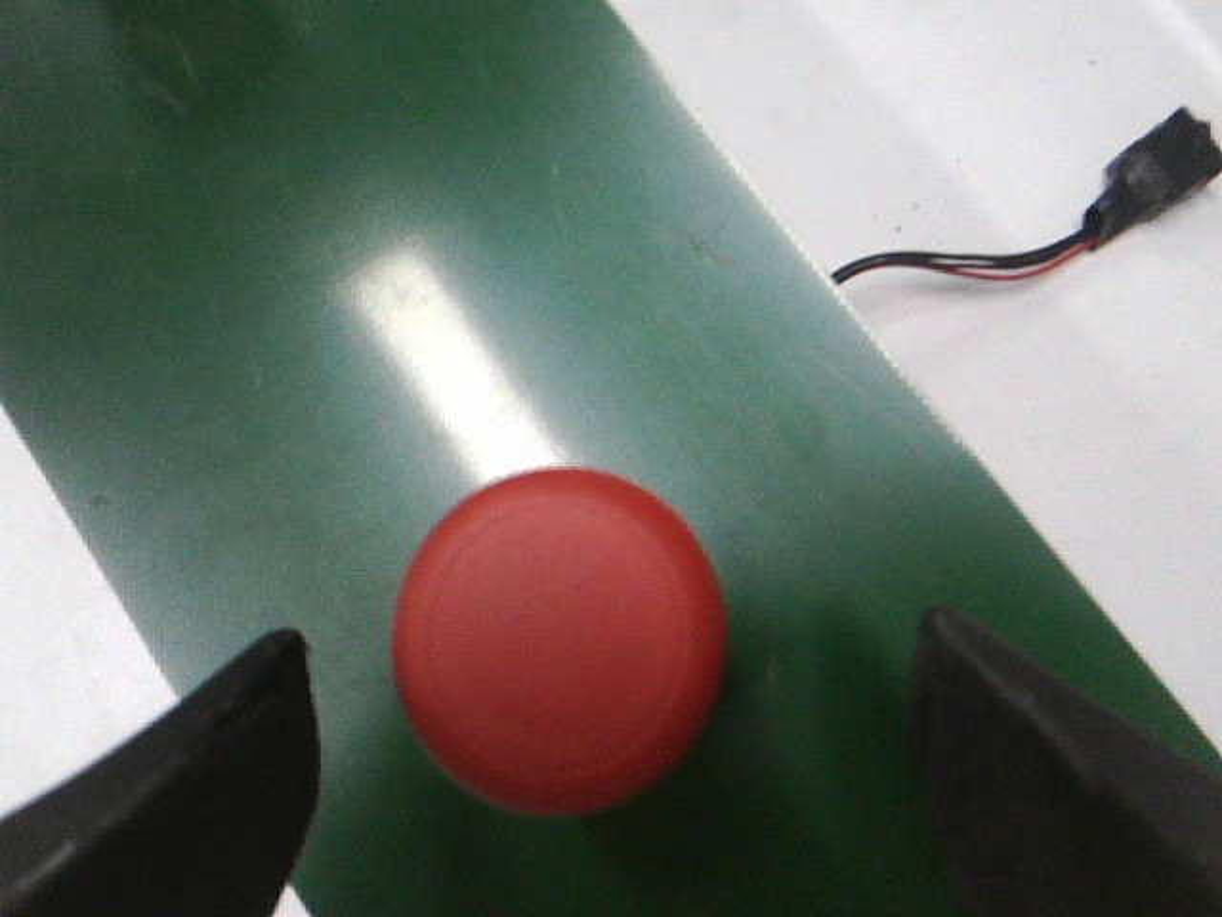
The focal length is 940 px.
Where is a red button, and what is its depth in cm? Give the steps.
Position in the image: (562, 612)
Endpoints: (559, 470), (559, 814)
Size in the image = 814 − 470 = 344 px
Physical size ≈ 4.2 cm
Distance = focal length × physical size ÷ size in the image = 940 × 4.2 ÷ 344 = 11.5 cm
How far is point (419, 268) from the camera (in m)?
0.193
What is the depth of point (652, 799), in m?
0.171
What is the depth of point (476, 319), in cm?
19.0
